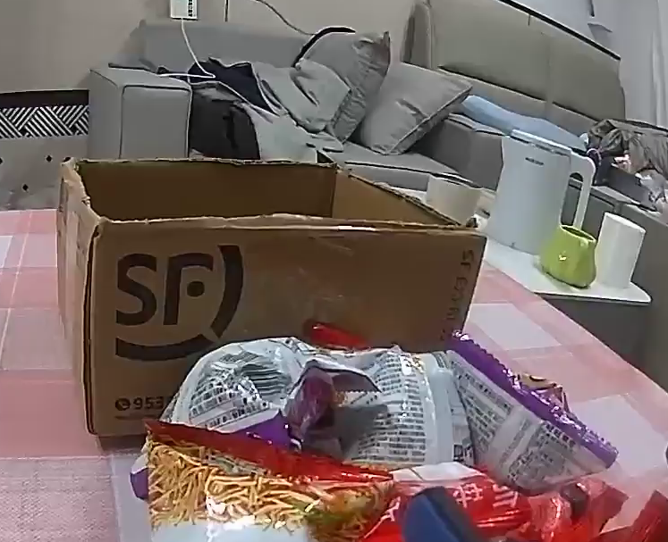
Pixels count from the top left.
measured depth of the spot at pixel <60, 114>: 2.12 m
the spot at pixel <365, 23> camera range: 2.63 m
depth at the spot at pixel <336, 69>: 2.29 m
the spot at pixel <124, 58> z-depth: 2.15 m
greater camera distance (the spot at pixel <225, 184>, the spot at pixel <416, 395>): the spot at pixel <225, 184>
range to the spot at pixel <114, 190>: 0.43 m
